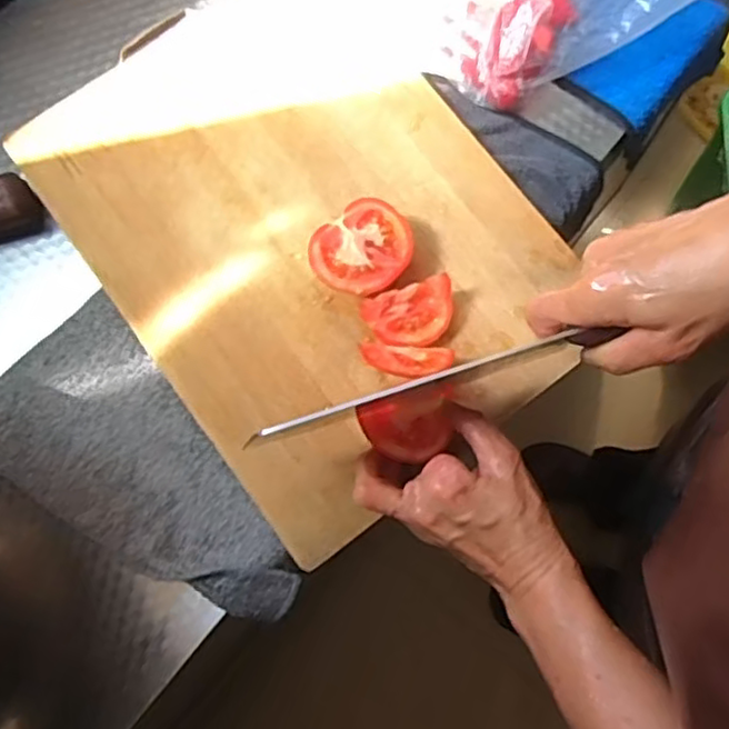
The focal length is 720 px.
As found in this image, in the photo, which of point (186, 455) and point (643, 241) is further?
point (186, 455)

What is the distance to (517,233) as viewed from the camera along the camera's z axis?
0.477 metres

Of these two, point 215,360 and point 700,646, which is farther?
point 215,360

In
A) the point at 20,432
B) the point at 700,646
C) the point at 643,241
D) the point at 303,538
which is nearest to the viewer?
the point at 700,646

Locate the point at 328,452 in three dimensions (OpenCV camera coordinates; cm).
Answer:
(-2.2, 5.6, 45.6)

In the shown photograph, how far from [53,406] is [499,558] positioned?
30.9cm

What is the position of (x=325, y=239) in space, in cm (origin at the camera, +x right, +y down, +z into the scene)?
(-2.4, -7.8, 45.0)

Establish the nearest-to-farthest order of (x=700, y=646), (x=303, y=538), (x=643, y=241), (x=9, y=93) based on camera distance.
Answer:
(x=700, y=646) < (x=643, y=241) < (x=303, y=538) < (x=9, y=93)

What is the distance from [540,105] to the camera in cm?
52.1

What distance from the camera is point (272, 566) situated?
0.461 m

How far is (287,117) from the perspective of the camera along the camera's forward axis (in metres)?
0.507

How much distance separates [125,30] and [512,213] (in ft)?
1.063

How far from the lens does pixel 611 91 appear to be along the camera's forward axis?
20.31 inches

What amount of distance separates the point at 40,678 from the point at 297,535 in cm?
27.0

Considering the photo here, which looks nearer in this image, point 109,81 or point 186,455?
point 186,455

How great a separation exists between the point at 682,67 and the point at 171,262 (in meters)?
0.398

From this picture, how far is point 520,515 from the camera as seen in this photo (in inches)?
15.05

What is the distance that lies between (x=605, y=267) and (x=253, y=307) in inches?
9.43

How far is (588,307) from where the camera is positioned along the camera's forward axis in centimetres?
33.1

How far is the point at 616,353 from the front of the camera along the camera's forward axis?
1.117 feet

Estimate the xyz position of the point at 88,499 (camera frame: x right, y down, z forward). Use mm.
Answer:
(-177, 87, 478)

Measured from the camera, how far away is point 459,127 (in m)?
0.494

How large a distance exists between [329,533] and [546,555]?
13.7cm
